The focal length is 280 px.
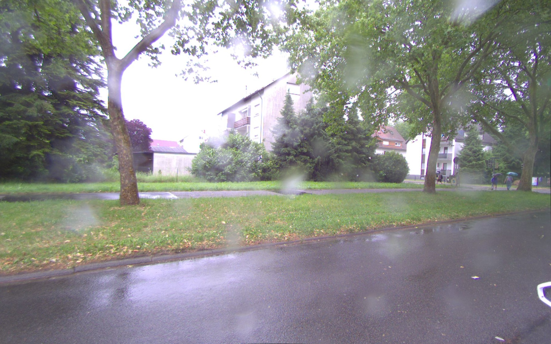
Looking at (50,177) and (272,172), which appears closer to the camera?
(50,177)

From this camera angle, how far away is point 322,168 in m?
31.5

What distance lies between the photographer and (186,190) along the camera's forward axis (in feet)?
41.5

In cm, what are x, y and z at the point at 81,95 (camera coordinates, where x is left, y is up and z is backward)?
(1224, 475, -1764)

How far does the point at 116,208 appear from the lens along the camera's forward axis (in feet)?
24.0

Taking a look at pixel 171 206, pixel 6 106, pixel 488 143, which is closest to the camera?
pixel 171 206

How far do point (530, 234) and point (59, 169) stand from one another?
24.7m

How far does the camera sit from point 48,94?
1786cm

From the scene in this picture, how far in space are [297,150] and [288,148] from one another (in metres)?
0.98

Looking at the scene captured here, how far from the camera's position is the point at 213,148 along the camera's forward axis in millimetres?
24546

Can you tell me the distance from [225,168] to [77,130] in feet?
34.8

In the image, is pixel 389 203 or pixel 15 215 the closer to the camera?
pixel 15 215

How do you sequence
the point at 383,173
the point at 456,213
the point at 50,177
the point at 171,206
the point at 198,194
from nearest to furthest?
the point at 171,206 < the point at 456,213 < the point at 198,194 < the point at 50,177 < the point at 383,173

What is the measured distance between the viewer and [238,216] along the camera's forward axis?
725 cm

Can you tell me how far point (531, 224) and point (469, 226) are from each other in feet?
7.14

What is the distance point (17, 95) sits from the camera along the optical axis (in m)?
16.2

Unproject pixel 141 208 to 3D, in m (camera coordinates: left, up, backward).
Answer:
(3.58, -0.88, -7.46)

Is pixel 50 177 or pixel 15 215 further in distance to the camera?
pixel 50 177

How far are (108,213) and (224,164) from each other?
17351 mm

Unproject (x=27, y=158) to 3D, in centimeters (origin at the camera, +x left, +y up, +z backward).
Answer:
(1531, 89, -1733)

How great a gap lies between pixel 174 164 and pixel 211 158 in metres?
5.19

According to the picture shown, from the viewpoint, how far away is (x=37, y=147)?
1683 centimetres

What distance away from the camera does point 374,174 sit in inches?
1382
